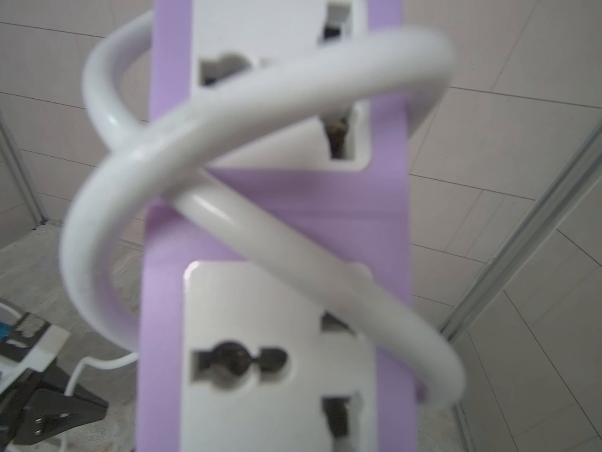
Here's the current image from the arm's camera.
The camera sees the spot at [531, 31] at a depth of 39.9cm.
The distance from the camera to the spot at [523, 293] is 43.3cm.
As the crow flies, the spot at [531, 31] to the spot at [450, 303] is 46.6cm.
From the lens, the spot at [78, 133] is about 54.6cm away.
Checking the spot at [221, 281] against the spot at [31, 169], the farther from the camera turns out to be the spot at [31, 169].
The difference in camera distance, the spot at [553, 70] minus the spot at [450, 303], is -20.0cm.
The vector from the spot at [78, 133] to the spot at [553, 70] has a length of 89.0cm.
